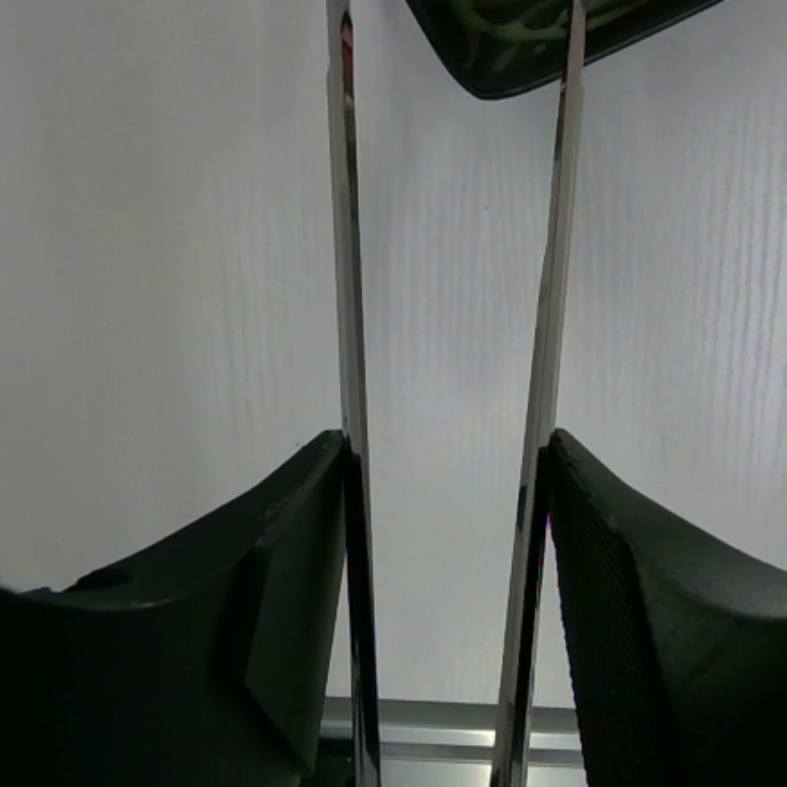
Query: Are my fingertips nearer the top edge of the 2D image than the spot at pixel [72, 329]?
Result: No.
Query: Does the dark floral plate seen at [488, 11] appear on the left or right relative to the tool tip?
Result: It's right for the dark floral plate seen at [488, 11].
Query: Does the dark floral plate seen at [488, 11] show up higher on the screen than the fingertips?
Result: Yes.
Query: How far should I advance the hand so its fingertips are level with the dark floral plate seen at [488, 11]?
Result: 12.9 centimetres.
